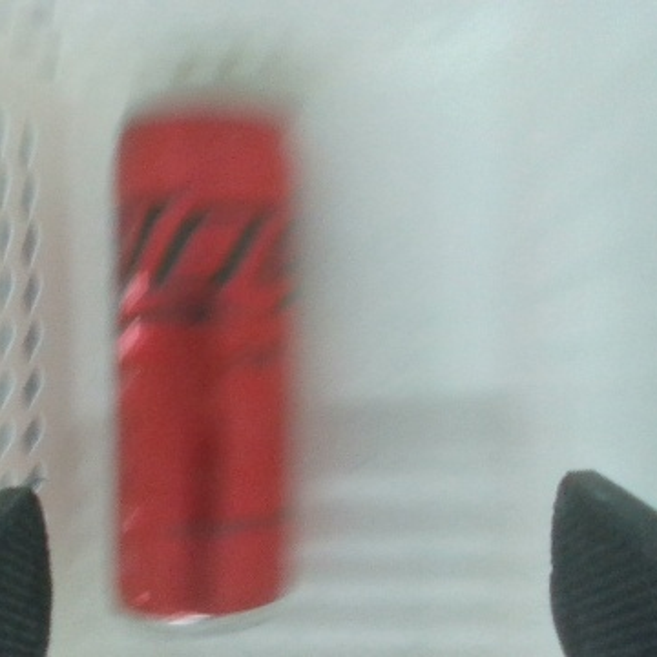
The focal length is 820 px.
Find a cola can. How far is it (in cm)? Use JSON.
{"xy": [207, 356], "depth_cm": 21.8}
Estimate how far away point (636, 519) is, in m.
0.099
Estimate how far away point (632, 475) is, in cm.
26.2
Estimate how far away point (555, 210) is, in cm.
26.4
